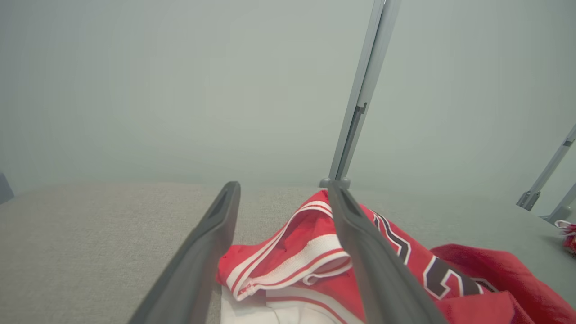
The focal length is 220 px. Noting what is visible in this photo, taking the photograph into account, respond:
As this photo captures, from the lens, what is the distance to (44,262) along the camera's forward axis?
217mm

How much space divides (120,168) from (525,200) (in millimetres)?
1664

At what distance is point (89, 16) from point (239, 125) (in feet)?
1.324

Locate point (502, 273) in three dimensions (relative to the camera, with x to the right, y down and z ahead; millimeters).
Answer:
(186, 88, 182)

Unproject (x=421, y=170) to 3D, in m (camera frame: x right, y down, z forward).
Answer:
(0.511, -0.009, 0.837)

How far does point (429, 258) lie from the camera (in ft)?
0.646

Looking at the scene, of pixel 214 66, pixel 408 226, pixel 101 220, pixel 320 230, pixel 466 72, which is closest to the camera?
pixel 320 230

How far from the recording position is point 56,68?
48.1 centimetres

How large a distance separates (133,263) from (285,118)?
0.515m

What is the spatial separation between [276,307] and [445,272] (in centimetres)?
15.7

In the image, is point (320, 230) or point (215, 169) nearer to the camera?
point (320, 230)

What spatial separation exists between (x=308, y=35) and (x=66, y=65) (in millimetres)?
581

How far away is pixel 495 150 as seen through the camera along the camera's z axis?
0.850 metres

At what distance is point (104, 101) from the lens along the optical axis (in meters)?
0.536

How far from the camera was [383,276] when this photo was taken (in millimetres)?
62

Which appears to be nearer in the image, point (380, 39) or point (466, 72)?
point (380, 39)

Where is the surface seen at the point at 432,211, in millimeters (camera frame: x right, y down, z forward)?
(278, 76, 421)

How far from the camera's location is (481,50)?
2.144 ft

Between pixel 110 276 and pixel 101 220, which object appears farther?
pixel 101 220

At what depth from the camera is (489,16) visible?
0.608 m

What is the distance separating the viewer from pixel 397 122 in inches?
28.60

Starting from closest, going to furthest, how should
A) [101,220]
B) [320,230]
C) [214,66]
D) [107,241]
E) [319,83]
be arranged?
1. [320,230]
2. [107,241]
3. [101,220]
4. [214,66]
5. [319,83]

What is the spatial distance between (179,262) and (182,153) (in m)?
0.641
